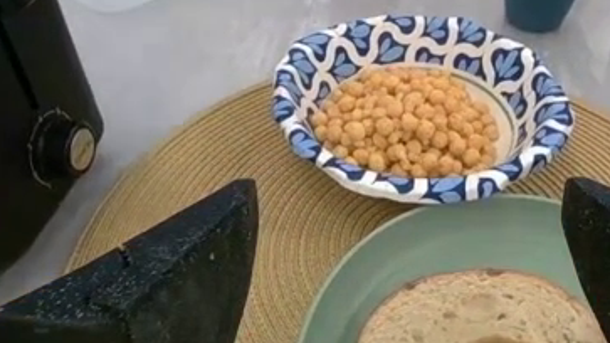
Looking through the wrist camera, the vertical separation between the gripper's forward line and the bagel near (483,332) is 11.6 centimetres down.
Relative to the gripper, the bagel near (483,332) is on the right.
